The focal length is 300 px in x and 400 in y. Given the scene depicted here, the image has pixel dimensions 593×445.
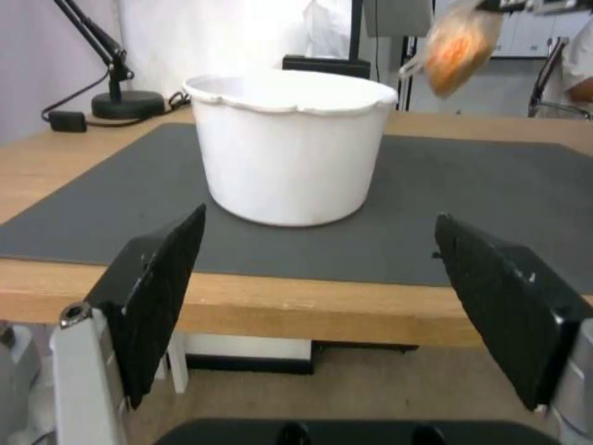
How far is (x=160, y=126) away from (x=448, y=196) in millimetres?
517

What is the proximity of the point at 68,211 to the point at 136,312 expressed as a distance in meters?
0.306

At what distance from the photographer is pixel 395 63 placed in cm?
275.2

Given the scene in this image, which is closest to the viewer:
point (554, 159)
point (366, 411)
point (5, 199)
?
point (5, 199)

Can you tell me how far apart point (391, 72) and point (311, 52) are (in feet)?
7.741

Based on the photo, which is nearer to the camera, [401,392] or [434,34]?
[434,34]

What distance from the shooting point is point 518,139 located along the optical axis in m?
0.625

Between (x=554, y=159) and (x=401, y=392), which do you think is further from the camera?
(x=401, y=392)

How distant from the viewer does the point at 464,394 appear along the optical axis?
110.1cm

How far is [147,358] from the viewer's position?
0.289 ft

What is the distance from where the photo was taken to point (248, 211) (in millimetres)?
305

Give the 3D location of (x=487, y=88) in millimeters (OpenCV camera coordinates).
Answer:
(1835, -978, 2857)

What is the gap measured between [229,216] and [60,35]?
2.435 feet

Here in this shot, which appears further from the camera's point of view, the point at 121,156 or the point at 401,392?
the point at 401,392

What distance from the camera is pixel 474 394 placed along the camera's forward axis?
109.8cm

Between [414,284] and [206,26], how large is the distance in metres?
0.747

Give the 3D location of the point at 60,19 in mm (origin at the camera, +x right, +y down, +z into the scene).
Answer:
(-574, -374, 723)

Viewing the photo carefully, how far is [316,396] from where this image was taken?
3.516 feet

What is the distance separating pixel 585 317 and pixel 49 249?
345 mm

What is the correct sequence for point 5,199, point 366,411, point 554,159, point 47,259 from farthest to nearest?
point 366,411
point 554,159
point 5,199
point 47,259

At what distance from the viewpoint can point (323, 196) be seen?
0.300 metres

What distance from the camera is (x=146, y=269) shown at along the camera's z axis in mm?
89

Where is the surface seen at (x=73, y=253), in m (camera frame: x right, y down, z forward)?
(-0.195, 0.020, 0.260)
